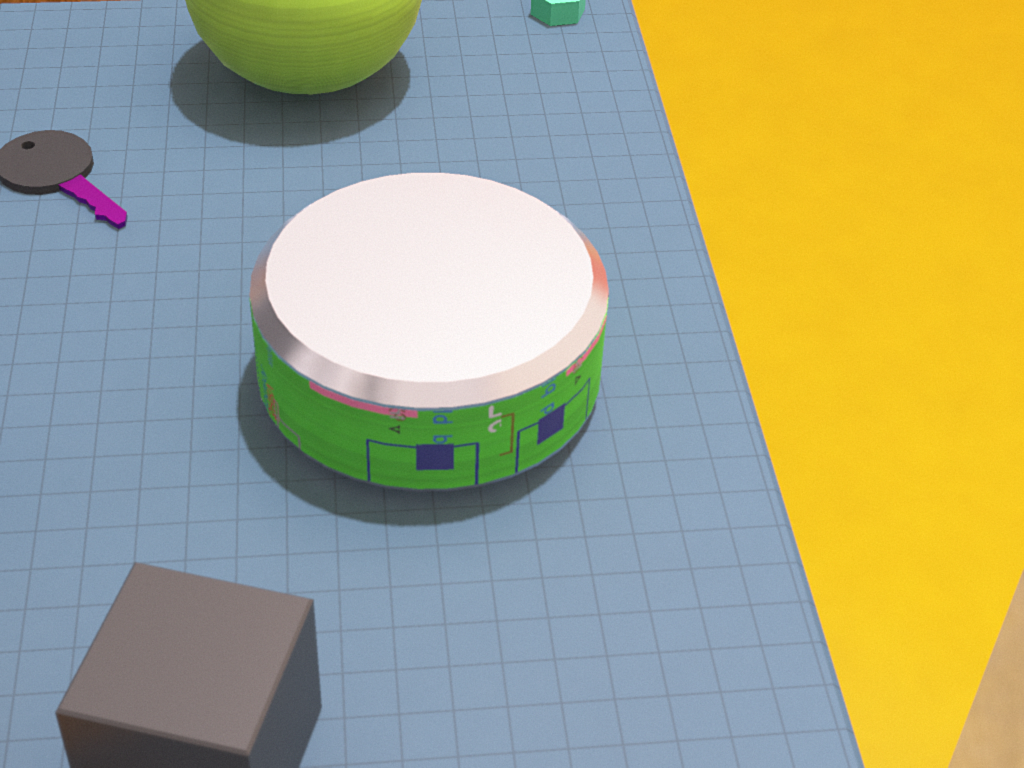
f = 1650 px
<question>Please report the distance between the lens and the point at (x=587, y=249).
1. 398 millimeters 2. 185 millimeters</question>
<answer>1</answer>
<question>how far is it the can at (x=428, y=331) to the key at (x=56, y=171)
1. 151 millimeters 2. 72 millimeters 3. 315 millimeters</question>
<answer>1</answer>
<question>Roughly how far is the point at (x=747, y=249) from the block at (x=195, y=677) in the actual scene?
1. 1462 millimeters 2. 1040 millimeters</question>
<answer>1</answer>
